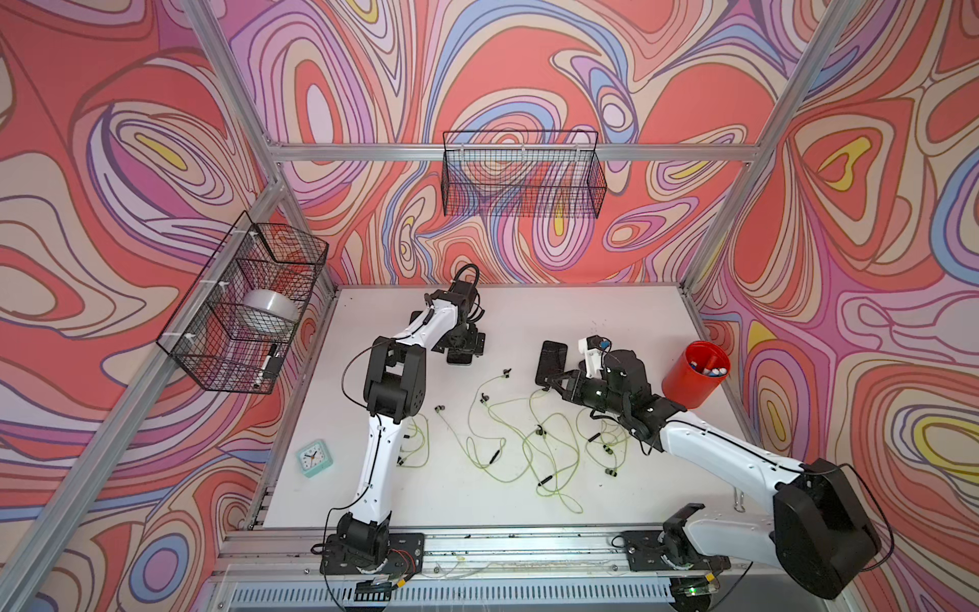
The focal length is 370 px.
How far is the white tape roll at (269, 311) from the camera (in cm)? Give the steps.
Actual span ≈ 8.4 cm
Opposite edges: (262, 330), (276, 292)
Span in the image = √((276 − 262)² + (330 − 292)²) = 40 px
Distance from the camera = focal length × actual span / span in the image = 370 × 8.4 / 40 = 77.7 cm
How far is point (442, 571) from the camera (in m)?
0.740
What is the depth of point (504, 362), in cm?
103.9
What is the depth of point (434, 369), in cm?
100.7
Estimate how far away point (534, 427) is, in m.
0.921
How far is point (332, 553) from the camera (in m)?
0.746
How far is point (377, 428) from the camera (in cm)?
64.4
